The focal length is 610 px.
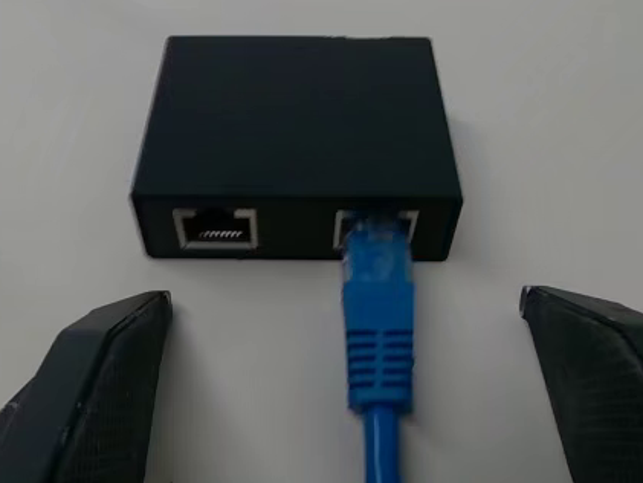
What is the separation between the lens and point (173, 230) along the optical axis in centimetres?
10.9

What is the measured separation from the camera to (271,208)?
0.343 ft

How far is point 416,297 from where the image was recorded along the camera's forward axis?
114 mm

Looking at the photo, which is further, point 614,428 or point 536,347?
point 536,347

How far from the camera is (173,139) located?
0.342 ft

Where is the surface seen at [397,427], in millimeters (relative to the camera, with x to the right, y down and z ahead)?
(12, 30, 98)

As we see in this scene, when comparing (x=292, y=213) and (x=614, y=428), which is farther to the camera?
(x=292, y=213)

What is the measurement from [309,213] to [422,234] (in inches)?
0.87

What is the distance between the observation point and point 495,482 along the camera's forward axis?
0.304ft

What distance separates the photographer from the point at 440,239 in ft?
0.37

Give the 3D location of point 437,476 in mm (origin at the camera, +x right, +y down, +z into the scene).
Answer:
(18, 36, 93)

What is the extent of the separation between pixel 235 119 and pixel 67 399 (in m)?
0.06

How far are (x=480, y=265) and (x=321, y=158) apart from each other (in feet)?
0.13

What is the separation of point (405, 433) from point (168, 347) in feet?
0.14

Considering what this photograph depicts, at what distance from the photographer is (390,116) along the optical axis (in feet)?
0.37

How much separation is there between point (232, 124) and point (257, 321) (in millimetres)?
36

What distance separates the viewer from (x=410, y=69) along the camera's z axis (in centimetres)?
12.0

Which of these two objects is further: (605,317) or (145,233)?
(145,233)

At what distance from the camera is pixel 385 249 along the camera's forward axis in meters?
0.11

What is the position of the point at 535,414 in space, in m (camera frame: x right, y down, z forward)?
(0.035, 0.028, 0.100)

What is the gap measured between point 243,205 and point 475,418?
0.05m
